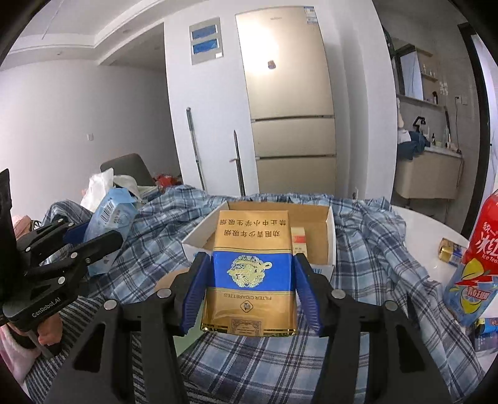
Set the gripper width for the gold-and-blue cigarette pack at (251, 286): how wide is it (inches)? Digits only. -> 1.9
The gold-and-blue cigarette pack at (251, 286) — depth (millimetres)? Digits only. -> 102
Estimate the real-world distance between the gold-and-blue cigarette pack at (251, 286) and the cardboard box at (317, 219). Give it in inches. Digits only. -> 12.7
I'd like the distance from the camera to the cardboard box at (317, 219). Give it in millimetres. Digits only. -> 389
